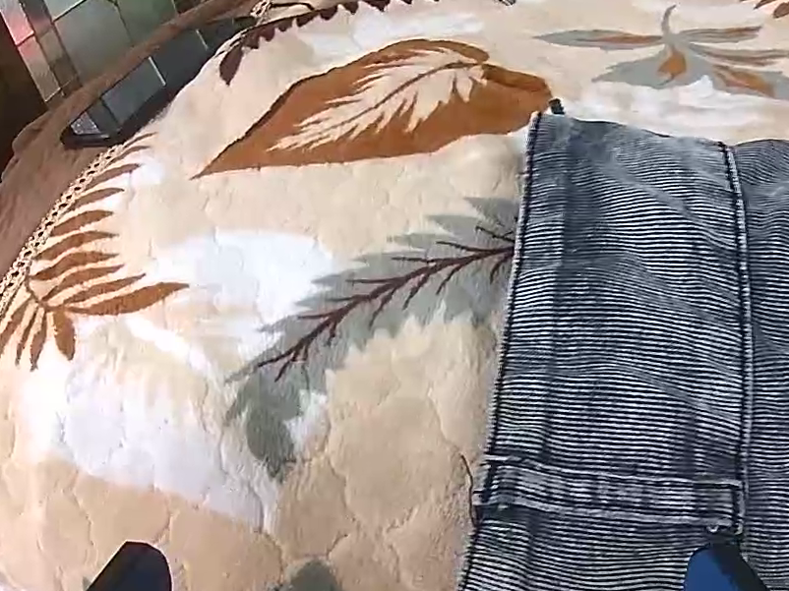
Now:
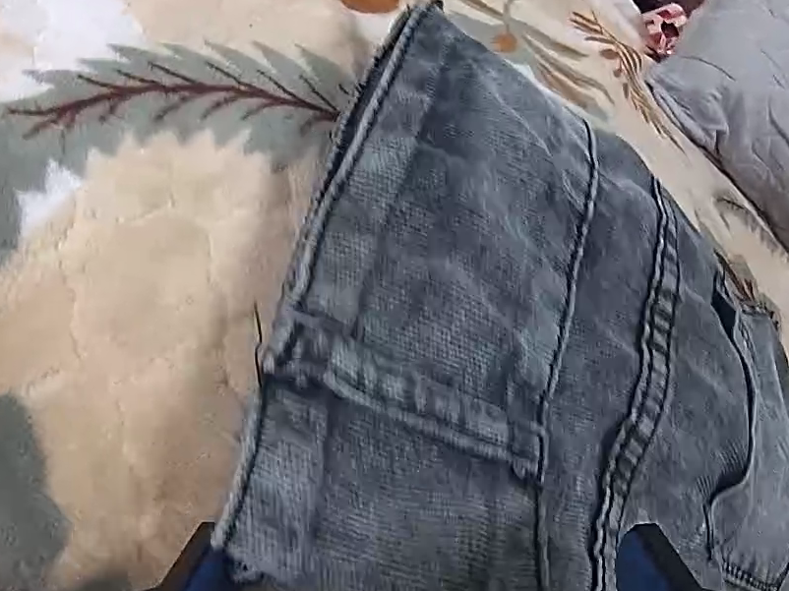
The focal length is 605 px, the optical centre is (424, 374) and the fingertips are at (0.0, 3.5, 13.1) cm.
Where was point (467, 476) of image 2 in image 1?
[662, 544]
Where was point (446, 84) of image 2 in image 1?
[574, 191]
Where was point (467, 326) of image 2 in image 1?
[644, 411]
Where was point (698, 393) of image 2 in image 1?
out of view
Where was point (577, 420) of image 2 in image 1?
[783, 455]
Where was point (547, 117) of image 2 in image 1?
[675, 171]
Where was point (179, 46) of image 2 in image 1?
[366, 255]
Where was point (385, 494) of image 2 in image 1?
[584, 578]
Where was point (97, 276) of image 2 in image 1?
[356, 462]
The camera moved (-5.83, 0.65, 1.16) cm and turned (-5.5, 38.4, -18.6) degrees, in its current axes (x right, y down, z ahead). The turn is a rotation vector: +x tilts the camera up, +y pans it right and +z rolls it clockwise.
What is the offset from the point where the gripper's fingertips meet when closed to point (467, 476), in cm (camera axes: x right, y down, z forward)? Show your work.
Match in image 1: (662, 544)
Lens distortion: significant, but it mostly cancels in the depth
With the camera's turn undone = (662, 544) rotated by (5.5, -38.4, 18.6) degrees = (189, 480)
Shift in x = 189 - 467 = -278 px
Pixels from centre = 189 - 424 = -235 px
Depth = (focal length * move right - pixels from centre * move ahead) / shift = (605 * (-5.83) - (-235) * 1.16) / (-278) = (-3527.15 - (-272.6)) / (-278) = -3254.55 / (-278) = 11.7 cm
Right of the camera = (x - centre x) * depth / focal length = (467 - 424) * 11.7 / 605 = 0.8 cm
Down from the camera = (y - centre y) * depth / focal length = (476 - 374) * 11.7 / 605 = 2.0 cm
Offset = (right, down, depth) - fingertips = (0.8, 2.0, 11.7) - (0.0, 3.5, 13.1) = (0.8, -1.5, -1.4) cm
Between the fingers? maybe
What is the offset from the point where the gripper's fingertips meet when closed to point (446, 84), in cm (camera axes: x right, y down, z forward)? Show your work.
Match in image 1: (574, 191)
Lens distortion: significant, but it mostly cancels in the depth
With the camera's turn undone = (574, 191) rotated by (5.5, -38.4, 18.6) degrees = (223, 110)
Shift in x = 223 - 446 = -223 px
Pixels from centre = 223 - 424 = -201 px
Depth = (focal length * move right - pixels from centre * move ahead) / shift = (605 * (-5.83) - (-201) * 1.16) / (-223) = (-3527.15 - (-233.16)) / (-223) = -3293.99 / (-223) = 14.8 cm
Right of the camera ~ 0.6 cm
Down from the camera ~ -7.7 cm
Offset = (right, down, depth) - fingertips = (0.6, -7.7, 14.8) - (0.0, 3.5, 13.1) = (0.6, -11.2, 1.7) cm
Between the fingers? no
